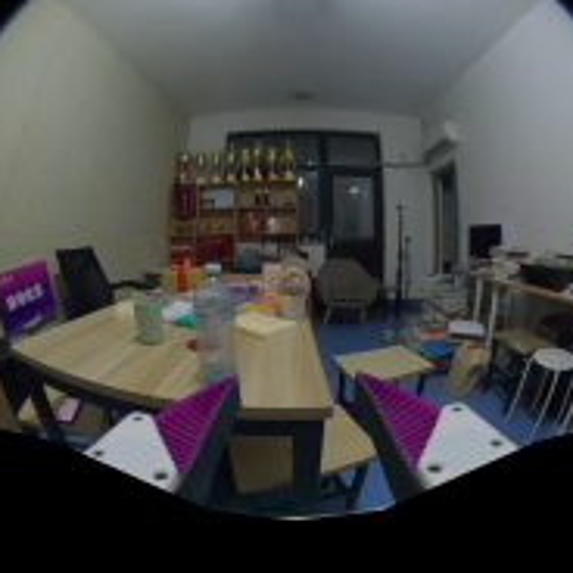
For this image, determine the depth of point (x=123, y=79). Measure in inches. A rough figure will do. 71 in
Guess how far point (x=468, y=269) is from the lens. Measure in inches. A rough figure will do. 98 in
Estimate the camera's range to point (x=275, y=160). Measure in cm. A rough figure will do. 354 cm
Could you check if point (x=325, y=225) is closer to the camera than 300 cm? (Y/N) N
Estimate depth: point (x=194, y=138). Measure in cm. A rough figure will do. 364 cm
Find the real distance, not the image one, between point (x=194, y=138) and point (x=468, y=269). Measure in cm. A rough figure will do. 422 cm
